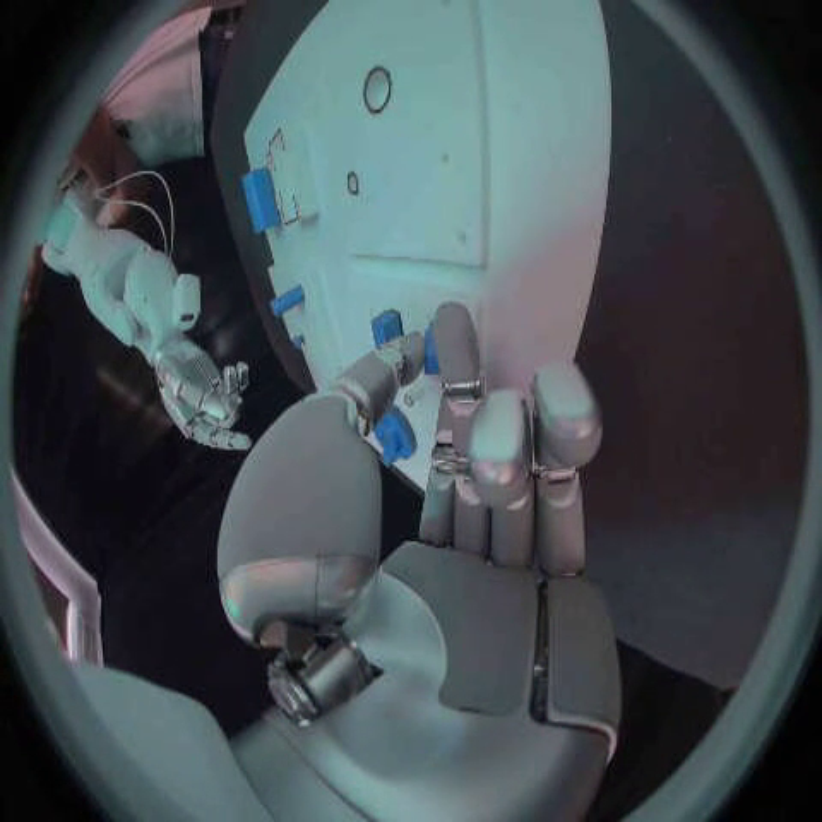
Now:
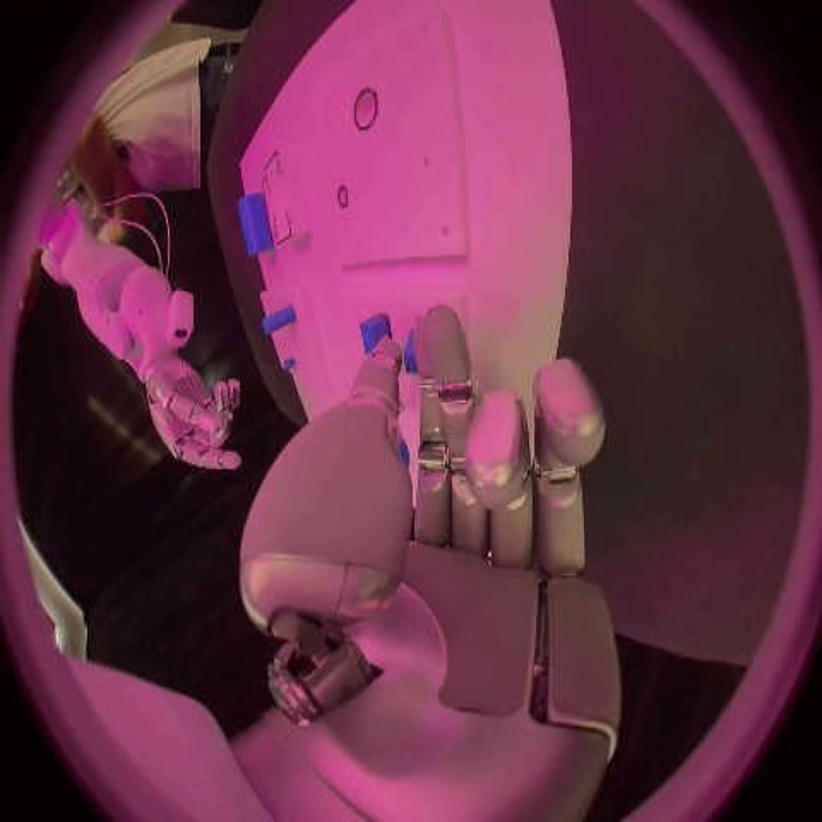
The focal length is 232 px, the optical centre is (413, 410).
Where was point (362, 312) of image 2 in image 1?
[373, 305]
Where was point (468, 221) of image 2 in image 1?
[488, 225]
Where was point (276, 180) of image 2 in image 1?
[282, 157]
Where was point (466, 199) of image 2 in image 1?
[487, 201]
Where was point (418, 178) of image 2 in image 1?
[435, 173]
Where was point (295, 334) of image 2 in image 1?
[305, 316]
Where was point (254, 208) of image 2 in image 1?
[259, 184]
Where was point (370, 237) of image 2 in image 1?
[383, 229]
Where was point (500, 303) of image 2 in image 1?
[518, 314]
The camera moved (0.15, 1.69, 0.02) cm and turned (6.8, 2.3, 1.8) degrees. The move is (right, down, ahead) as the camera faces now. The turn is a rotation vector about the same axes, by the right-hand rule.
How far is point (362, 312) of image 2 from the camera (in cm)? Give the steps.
In image 1: (373, 305)
Lens distortion: too large to triangulate
Depth ≈ 17.2 cm
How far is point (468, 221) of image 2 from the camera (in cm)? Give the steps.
In image 1: (488, 225)
Lens distortion: too large to triangulate
Depth ≈ 9.8 cm
